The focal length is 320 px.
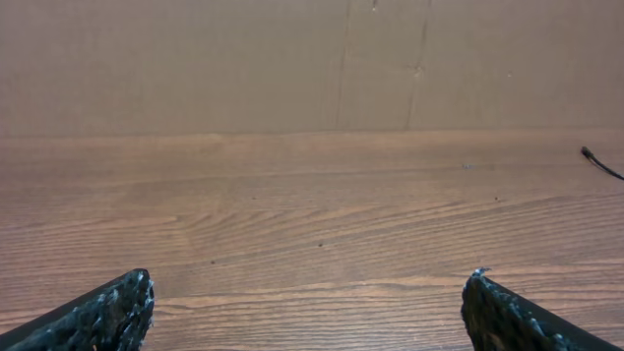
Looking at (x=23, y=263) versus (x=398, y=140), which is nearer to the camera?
(x=23, y=263)

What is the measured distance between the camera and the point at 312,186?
45.6 cm

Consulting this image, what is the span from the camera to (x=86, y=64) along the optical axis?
20.57 inches

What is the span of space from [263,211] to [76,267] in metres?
0.20

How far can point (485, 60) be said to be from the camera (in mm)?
611

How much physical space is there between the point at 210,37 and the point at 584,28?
2.283ft

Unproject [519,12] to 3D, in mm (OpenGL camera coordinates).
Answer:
(377, 298, -575)

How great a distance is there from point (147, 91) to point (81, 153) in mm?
147

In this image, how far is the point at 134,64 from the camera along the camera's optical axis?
0.53 meters

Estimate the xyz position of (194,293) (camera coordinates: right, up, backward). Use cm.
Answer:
(-10.8, -10.8, -29.3)

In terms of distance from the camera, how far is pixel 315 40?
55.4cm

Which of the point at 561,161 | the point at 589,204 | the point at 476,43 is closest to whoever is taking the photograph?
the point at 589,204

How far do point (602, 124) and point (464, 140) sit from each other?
0.38m

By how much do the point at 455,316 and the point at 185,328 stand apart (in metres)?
0.23

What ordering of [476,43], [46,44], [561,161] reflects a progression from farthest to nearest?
[476,43]
[561,161]
[46,44]

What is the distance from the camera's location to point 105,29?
1.653ft

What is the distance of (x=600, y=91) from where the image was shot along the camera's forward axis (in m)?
0.68

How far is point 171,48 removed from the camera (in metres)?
0.53

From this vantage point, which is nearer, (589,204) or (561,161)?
(589,204)

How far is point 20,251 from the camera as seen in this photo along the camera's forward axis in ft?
1.08

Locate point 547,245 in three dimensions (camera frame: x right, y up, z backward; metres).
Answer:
(0.272, -0.081, -0.364)

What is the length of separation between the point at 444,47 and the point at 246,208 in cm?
46.8

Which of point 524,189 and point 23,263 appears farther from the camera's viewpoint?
point 524,189
